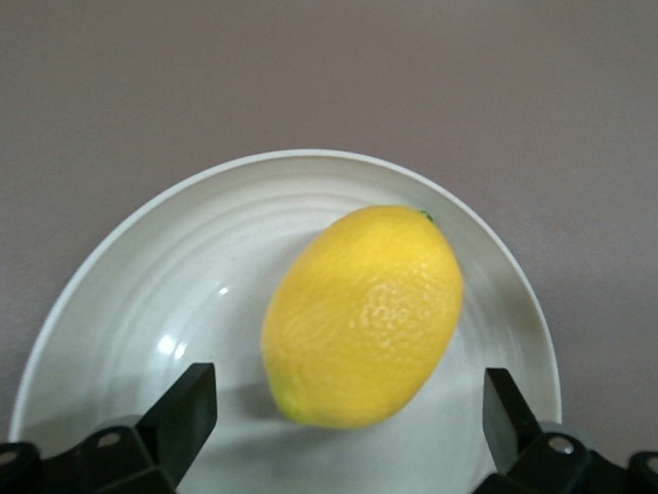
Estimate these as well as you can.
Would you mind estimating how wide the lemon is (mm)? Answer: 77
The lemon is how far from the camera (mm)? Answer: 133
